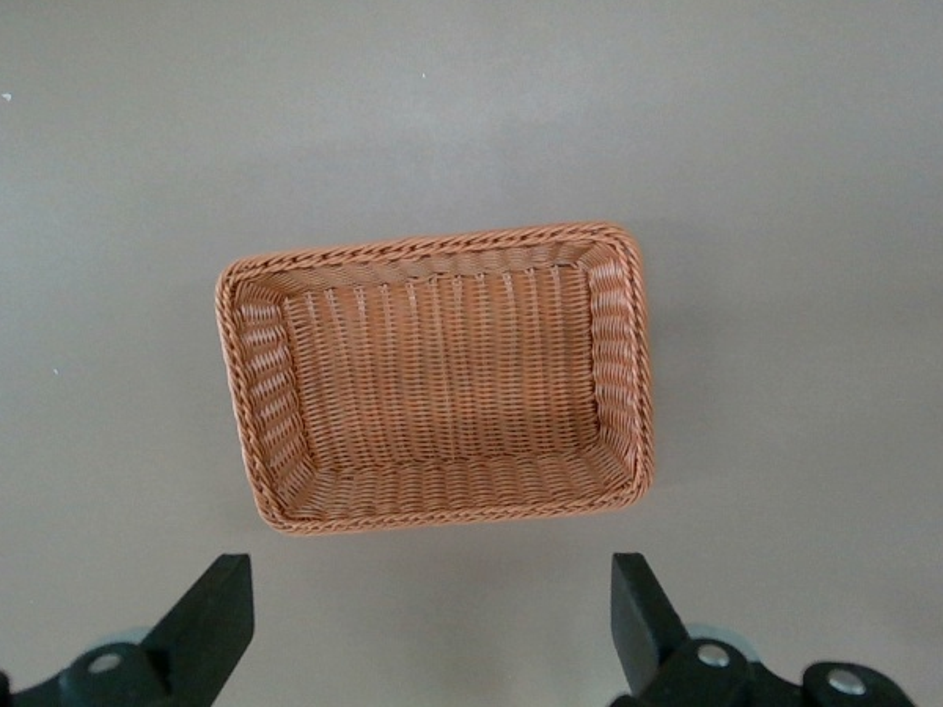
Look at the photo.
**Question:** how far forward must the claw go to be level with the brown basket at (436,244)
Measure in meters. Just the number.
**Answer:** 0.326

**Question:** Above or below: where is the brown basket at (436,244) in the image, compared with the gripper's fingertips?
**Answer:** above

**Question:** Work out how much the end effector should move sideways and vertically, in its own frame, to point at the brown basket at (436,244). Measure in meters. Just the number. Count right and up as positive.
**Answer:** [-0.018, 0.107]

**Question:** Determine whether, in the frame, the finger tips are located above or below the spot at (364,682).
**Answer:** above

